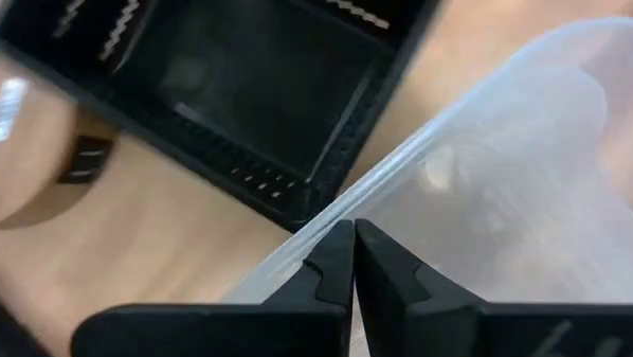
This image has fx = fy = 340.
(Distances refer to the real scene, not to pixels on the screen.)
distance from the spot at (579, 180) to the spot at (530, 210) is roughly 30 millimetres
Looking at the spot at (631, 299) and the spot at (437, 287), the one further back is the spot at (631, 299).
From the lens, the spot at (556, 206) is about 174 millimetres away.
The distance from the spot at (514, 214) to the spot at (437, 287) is 137 millimetres.
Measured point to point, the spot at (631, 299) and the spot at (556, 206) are 62 millimetres apart.
